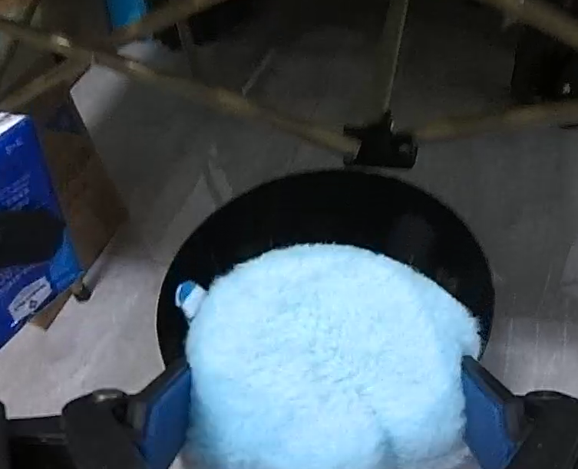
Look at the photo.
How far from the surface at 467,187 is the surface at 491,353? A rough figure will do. ~259 mm
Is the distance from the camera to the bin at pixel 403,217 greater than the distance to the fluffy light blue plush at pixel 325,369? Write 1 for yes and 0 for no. 1
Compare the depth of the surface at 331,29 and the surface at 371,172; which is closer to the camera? The surface at 371,172
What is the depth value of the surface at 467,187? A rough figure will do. ~763 mm
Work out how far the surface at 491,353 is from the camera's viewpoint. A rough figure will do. ~599 mm
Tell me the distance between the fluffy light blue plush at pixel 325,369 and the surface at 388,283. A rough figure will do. ~29 mm
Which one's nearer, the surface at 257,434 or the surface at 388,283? The surface at 257,434
